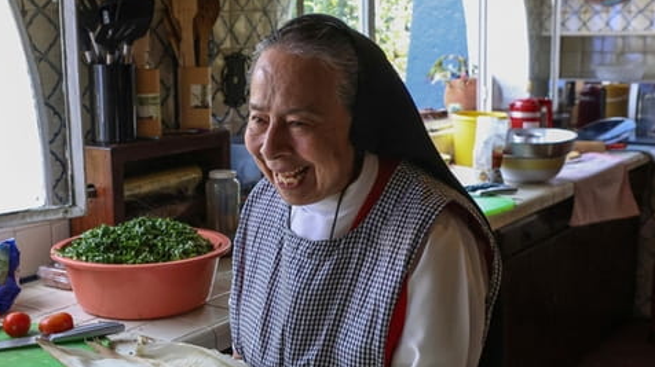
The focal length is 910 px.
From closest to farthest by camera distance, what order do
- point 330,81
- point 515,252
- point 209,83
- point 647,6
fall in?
point 330,81 → point 209,83 → point 515,252 → point 647,6

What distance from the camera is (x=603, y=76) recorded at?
5007 mm

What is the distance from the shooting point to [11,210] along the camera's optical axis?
2.29 metres

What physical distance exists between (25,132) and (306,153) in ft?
3.62

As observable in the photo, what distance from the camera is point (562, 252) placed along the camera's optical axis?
379cm

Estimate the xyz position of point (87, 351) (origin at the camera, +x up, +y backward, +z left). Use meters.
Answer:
(-0.32, -1.71, 0.45)

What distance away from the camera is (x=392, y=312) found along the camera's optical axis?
1.49m

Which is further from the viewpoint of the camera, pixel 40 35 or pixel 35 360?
pixel 40 35

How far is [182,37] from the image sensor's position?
8.96 feet

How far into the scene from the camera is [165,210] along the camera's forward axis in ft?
8.71

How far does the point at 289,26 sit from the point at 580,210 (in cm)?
265

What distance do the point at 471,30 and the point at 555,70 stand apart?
2.26ft

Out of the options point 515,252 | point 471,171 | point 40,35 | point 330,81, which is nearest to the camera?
point 330,81

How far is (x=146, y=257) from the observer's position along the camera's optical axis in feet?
6.75

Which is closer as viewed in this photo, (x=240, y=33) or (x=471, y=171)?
(x=240, y=33)

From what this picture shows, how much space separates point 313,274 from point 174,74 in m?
1.35

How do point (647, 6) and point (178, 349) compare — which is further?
point (647, 6)

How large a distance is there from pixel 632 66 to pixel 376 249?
3.77 m

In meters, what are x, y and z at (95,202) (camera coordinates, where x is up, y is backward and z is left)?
(-0.05, -2.45, 0.63)

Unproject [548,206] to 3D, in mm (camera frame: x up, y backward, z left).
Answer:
(-91, -3595, -860)

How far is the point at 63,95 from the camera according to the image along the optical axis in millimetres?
2390

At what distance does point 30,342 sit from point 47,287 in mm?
494

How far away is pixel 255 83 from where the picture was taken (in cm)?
157
